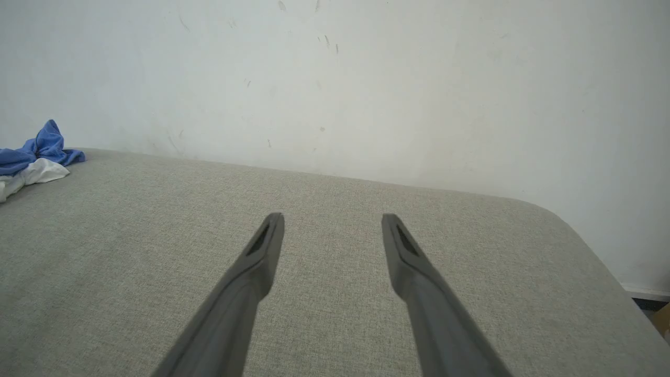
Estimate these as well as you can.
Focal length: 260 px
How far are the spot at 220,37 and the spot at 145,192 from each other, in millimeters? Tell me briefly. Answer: The distance of the spot at 220,37 from the spot at 145,192 is about 318 millimeters.
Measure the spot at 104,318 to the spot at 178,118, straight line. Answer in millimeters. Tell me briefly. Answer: As the crow flies, the spot at 104,318 to the spot at 178,118 is 503 millimeters.
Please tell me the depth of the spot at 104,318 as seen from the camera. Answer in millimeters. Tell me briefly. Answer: In camera coordinates, the spot at 104,318 has a depth of 216 millimeters.
